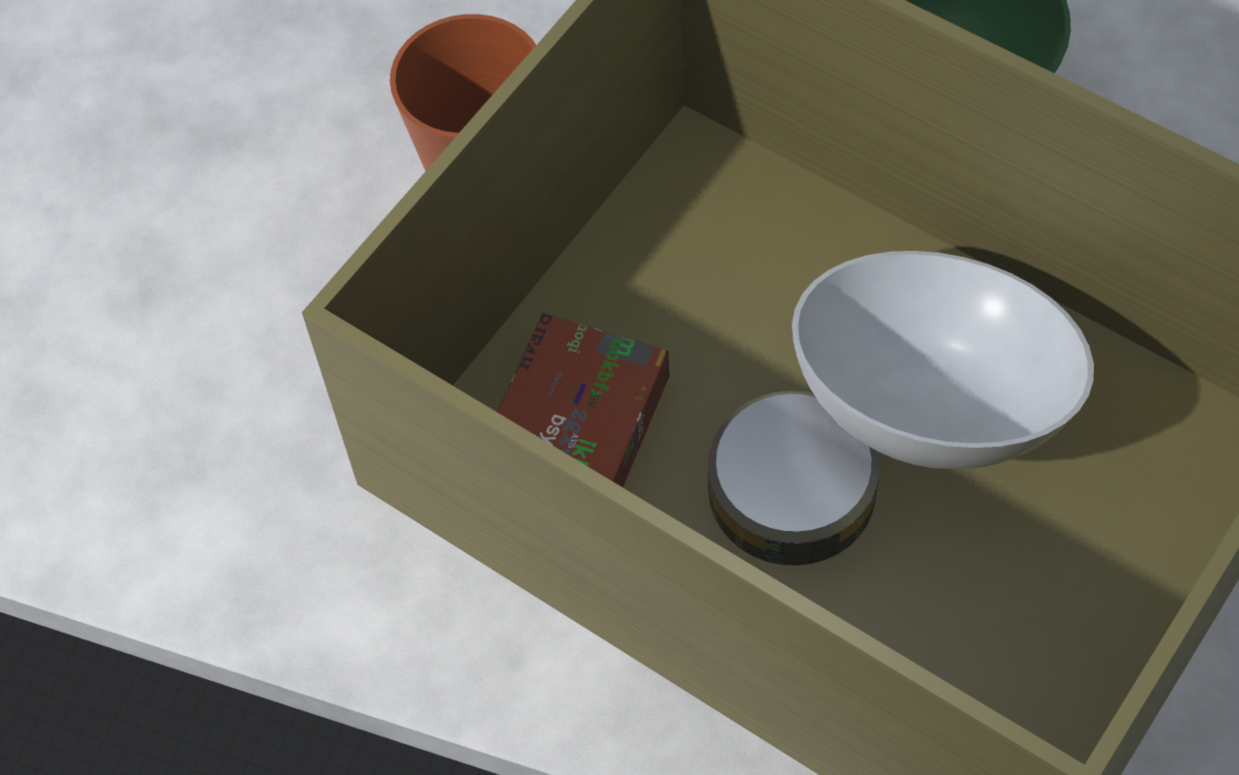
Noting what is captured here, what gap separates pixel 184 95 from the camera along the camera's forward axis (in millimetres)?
1253

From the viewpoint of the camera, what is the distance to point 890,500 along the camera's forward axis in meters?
1.102

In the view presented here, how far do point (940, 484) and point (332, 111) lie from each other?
0.412 metres

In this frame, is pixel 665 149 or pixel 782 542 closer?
pixel 782 542

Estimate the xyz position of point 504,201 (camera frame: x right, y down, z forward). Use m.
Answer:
(-0.058, -0.093, 1.086)

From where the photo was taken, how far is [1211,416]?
1118mm

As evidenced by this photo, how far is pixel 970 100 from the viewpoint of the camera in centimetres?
106.6

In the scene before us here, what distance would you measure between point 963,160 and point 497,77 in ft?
0.848

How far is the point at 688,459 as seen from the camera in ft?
3.669

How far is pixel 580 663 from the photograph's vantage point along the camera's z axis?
1068 millimetres

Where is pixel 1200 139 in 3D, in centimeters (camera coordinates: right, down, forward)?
(32.4, -13.8, 120.8)

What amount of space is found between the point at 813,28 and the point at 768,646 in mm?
335

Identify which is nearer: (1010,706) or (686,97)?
(1010,706)

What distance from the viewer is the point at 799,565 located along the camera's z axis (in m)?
1.081

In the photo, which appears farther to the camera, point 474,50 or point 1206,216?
point 474,50

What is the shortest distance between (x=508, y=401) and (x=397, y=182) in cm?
17.8

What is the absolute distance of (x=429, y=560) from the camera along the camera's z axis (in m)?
1.099
